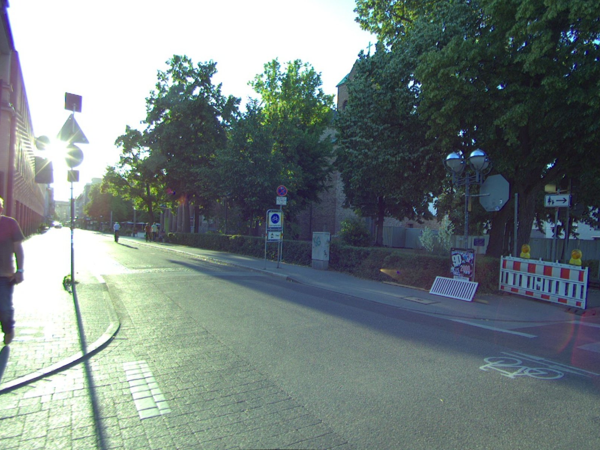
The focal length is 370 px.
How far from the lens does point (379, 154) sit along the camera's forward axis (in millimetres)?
14791

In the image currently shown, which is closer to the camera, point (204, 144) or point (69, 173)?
point (69, 173)

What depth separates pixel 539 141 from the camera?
12.1 meters

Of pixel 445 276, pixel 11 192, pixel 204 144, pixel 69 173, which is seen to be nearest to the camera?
pixel 69 173

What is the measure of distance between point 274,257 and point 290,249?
1190mm

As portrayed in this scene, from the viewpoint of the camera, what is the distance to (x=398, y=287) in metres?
10.7

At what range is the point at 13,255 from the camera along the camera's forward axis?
4.18 m

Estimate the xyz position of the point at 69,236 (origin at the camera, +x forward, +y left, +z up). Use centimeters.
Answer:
(905, 582, -27)

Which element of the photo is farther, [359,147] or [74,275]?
[359,147]

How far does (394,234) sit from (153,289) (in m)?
42.8

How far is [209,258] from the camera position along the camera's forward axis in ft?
55.3

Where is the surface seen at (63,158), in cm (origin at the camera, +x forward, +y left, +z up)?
(898, 594, 161)

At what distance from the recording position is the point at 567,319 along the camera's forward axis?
26.8ft

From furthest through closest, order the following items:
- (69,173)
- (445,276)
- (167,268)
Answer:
(167,268), (445,276), (69,173)

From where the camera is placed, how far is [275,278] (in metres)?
11.8

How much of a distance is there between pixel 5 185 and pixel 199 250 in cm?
970

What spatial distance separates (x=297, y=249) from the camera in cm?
1650

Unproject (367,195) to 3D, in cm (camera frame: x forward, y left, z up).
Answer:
(3690, -662, 274)

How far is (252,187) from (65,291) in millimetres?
14907

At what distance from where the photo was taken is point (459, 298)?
9.56 m

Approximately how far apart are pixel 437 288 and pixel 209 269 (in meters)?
7.31

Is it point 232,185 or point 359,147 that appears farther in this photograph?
point 232,185

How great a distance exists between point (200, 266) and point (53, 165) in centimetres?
577
